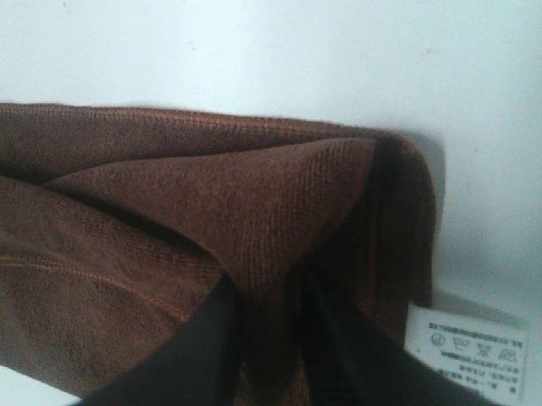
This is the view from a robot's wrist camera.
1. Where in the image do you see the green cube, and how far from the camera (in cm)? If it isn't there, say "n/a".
n/a
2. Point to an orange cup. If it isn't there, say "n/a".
n/a
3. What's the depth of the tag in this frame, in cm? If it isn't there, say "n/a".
13.3 centimetres
